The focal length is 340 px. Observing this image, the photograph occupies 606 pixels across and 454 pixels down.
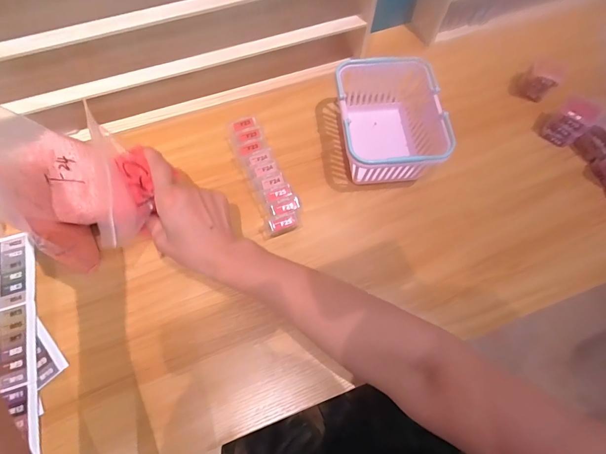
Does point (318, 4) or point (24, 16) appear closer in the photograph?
point (24, 16)

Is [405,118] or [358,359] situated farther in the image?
[405,118]

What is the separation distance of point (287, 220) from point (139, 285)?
200 millimetres

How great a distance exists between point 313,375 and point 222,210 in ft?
0.69

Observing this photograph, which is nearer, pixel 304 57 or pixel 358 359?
pixel 358 359

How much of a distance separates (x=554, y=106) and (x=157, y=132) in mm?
601

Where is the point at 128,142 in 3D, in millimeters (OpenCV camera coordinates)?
(-247, -120, 478)

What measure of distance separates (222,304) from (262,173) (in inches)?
6.71

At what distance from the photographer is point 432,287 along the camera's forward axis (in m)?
0.42

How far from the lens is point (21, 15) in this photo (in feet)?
1.28

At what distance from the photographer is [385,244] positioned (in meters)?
0.45

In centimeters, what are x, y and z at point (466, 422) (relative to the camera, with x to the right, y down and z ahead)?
(11.8, 14.1, 24.4)

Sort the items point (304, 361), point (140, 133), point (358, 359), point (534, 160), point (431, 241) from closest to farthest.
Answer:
point (358, 359) < point (304, 361) < point (431, 241) < point (140, 133) < point (534, 160)

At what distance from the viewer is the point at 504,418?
0.23 meters

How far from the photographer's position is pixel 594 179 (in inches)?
19.54

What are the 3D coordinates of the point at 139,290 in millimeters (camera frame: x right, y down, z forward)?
(-201, 78, 416)

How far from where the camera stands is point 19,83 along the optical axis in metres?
0.44

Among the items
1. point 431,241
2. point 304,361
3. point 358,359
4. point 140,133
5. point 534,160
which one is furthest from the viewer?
point 534,160

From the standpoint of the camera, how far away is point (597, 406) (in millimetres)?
1039

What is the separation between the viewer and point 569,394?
1054 mm

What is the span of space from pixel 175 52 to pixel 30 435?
20.46 inches

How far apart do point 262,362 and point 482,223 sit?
47.4 centimetres

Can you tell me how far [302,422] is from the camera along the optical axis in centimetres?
51.6
